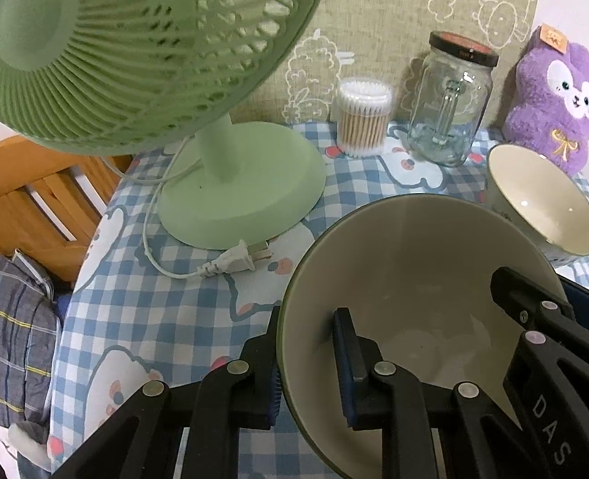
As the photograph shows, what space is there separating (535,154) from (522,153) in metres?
0.02

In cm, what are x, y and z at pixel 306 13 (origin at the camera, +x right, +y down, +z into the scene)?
(0.3, -9.0, 8.4)

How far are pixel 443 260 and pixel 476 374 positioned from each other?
2.47 inches

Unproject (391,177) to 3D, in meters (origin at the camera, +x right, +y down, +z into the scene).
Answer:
(0.096, -0.061, 0.259)

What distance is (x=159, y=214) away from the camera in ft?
0.81

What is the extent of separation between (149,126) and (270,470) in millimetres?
199

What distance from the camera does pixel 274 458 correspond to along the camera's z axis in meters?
0.13

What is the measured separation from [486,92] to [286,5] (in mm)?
224

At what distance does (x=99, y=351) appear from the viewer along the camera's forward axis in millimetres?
171

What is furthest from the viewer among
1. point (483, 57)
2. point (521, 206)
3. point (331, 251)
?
point (521, 206)

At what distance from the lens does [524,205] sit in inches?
7.52

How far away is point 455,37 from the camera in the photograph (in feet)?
0.59

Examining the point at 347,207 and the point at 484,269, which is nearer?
the point at 484,269

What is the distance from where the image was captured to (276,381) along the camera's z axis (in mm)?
77

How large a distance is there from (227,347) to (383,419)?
0.14 metres

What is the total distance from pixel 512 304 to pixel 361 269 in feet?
0.24

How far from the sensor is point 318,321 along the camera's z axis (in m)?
0.10

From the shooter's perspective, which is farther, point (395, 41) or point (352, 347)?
point (395, 41)

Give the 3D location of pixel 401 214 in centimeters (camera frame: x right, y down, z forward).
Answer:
(4.6, -1.1, 11.4)

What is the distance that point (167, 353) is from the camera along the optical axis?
0.17 m

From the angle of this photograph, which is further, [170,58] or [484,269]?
[484,269]

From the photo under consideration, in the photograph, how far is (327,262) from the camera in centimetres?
10.6

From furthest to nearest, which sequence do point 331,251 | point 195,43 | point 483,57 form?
point 483,57, point 331,251, point 195,43
